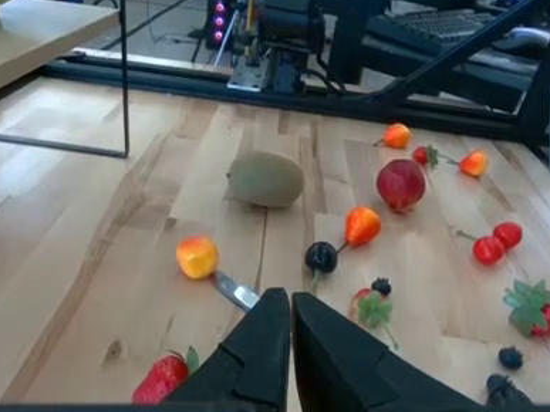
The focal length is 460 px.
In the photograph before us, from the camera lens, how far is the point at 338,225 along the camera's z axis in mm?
435

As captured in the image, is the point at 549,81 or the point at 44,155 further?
the point at 549,81

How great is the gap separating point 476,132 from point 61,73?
2.053ft

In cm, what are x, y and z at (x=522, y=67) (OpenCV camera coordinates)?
(41.4, -23.2, 80.7)

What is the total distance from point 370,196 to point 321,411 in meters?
0.43

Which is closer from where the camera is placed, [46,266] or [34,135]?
[46,266]

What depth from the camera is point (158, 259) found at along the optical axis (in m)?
0.35

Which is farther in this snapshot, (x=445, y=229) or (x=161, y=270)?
(x=445, y=229)

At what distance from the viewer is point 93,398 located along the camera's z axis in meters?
0.24

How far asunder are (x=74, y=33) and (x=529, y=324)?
392 millimetres

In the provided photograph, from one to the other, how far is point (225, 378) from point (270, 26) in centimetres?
62.9

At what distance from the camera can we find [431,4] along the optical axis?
1073 mm

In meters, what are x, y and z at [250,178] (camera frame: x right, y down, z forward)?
(-0.023, -0.025, 0.424)

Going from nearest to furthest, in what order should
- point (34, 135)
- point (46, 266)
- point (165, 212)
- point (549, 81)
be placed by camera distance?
point (46, 266)
point (165, 212)
point (34, 135)
point (549, 81)

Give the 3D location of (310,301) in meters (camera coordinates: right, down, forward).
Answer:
(0.007, 0.021, 0.099)

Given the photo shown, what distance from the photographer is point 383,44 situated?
0.87 metres

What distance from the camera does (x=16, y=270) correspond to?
317mm

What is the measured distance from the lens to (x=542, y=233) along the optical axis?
477mm

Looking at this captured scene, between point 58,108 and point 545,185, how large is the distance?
617 millimetres

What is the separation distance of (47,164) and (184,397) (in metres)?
0.46

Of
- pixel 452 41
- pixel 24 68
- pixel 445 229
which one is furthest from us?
pixel 452 41

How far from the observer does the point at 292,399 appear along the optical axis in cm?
26.1

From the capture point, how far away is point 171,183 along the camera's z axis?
1.499 ft
